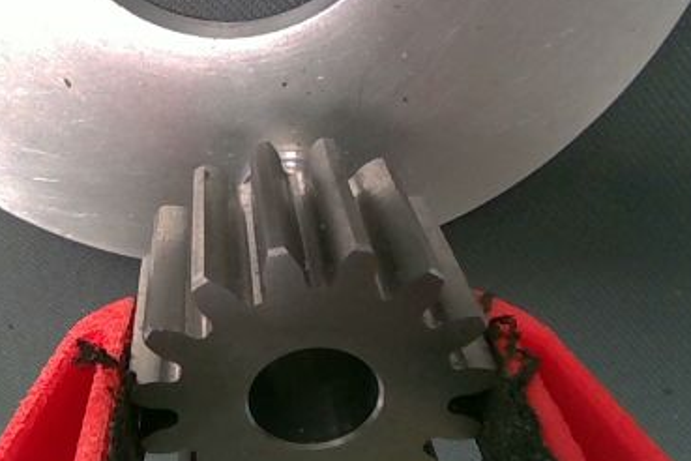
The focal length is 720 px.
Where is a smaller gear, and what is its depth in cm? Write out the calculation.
Position in the image: (309, 343)
Endpoints: (134, 359), (473, 297)
Span in the image = sqrt((473 - 134)^2 + (359 - 297)^2) = 345 px
Actual span: about 3.8 cm
Distance = focal length * actual span / span in the image = 720 * 3.8 / 345 = 7.9 cm
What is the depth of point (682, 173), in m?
0.12
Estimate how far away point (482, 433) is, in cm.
8.4
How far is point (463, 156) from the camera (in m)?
0.12
